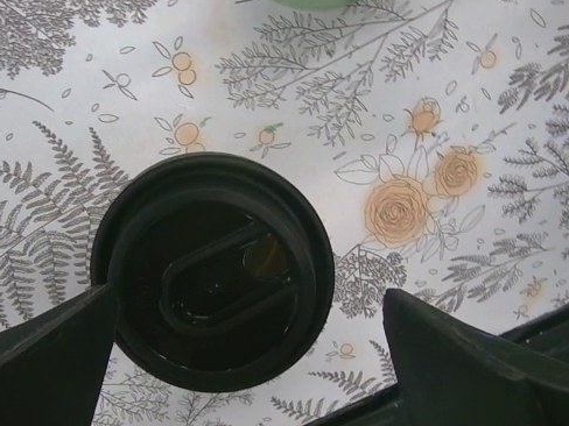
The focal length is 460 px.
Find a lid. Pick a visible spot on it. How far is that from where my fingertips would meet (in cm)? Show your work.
Where the fingertips would meet: at (249, 299), depth ≈ 14.9 cm
Lid: at (213, 251), depth ≈ 15.1 cm
Ahead = object depth − fingertip depth = 15.1 − 14.9 = 0.2 cm
Right of the fingertips ≈ -1.2 cm
Down from the fingertips ≈ -1.5 cm
Straight-line distance = √(ahead² + right² + down²) = √(0.2² + (-1.2)² + (-1.5)²) = 1.9 cm
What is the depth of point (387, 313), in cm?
14.6
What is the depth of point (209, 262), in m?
0.154
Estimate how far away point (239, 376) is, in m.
0.167
